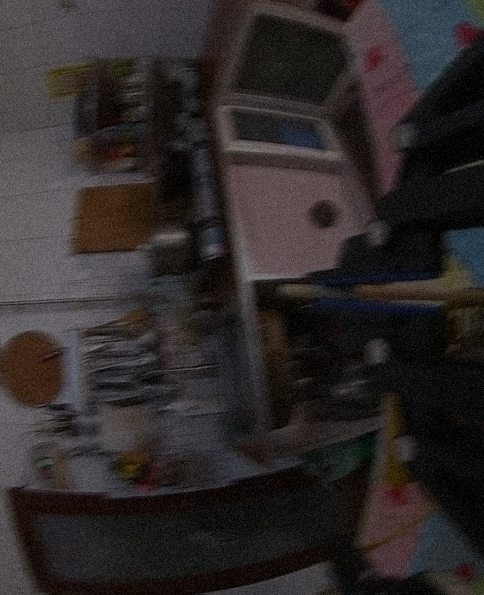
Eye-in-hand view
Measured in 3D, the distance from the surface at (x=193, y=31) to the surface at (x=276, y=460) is 8 ft.
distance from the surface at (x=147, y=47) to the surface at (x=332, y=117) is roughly 4 ft
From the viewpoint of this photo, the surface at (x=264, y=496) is 4 ft away.
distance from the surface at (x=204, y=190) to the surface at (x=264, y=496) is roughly 5 ft
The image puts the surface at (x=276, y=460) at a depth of 5 ft.
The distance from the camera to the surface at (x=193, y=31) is 4 ft.
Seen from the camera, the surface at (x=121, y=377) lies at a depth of 4 ft.
